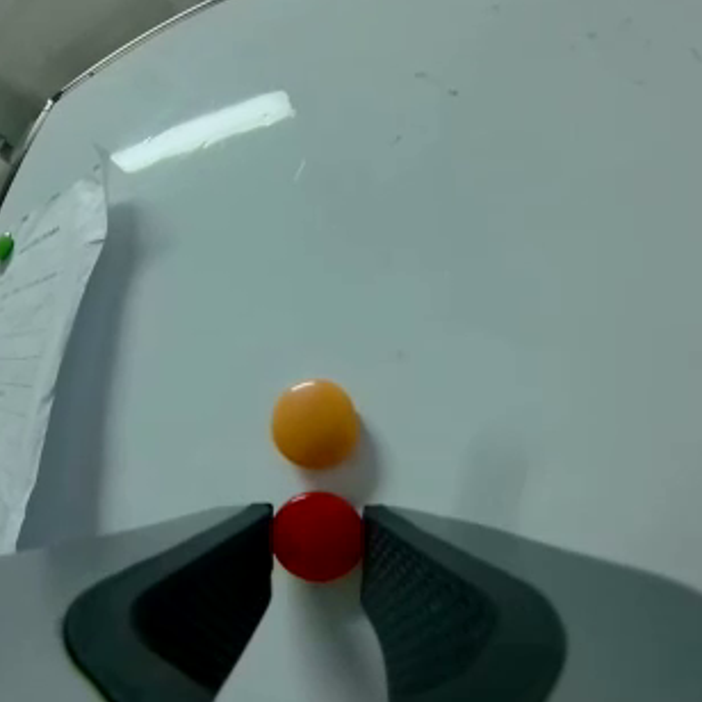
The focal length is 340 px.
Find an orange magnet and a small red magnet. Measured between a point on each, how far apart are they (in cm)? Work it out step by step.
Orange magnet: pixel (317, 420), depth ≈ 10.6 cm
Small red magnet: pixel (317, 539), depth ≈ 10.3 cm
Offset in the image plane ≈ 3.9 cm
Depth offset = 10.6 − 10.3 = 0.3 cm
Total distance = √(offset in the image plane² + depth offset²) = √(3.9² + 0.3²) = 3.9 cm
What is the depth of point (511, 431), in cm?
9.6
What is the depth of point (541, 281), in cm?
10.4
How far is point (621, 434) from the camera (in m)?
0.084
